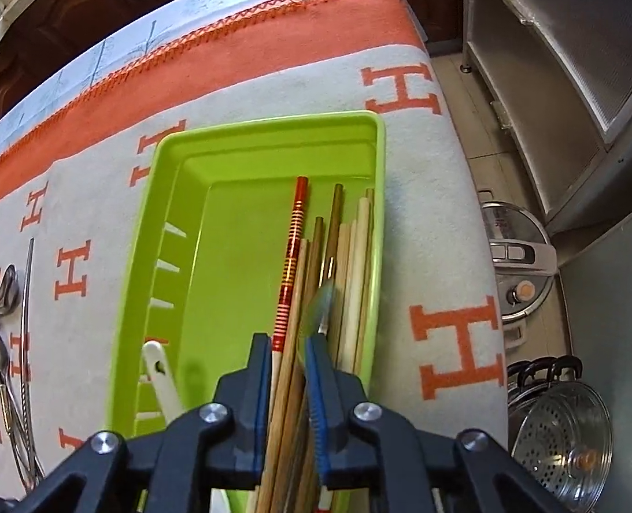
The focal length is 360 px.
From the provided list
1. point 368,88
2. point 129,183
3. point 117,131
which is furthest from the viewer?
point 117,131

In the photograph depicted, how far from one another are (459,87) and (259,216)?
0.94 metres

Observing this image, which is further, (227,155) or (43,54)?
(43,54)

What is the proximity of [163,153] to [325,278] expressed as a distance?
0.352ft

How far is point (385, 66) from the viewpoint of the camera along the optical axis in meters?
0.20

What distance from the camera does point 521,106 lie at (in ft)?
2.09

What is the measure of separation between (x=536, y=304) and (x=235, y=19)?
0.68 metres

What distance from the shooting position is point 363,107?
19.6cm

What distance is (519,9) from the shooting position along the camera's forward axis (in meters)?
0.41

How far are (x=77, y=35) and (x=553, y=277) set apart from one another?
1239mm

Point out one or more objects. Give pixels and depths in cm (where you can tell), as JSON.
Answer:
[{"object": "metal spoon", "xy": [322, 309], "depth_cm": 15.7}, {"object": "cabinet", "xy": [575, 44]}, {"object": "cooker", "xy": [516, 258], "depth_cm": 59.4}, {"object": "steamer pot", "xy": [561, 442], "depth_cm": 46.2}, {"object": "lime green tray", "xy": [171, 177], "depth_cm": 17.6}]

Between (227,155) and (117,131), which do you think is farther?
(117,131)

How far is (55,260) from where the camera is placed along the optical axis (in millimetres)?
240

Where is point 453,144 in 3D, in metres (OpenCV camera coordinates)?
(0.077, -0.061, 0.179)

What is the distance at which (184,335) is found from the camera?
0.19 metres

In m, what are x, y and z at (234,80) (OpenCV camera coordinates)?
(-0.058, -0.130, 0.231)

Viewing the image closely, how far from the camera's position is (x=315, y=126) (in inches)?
6.01

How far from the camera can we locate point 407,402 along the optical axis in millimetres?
150
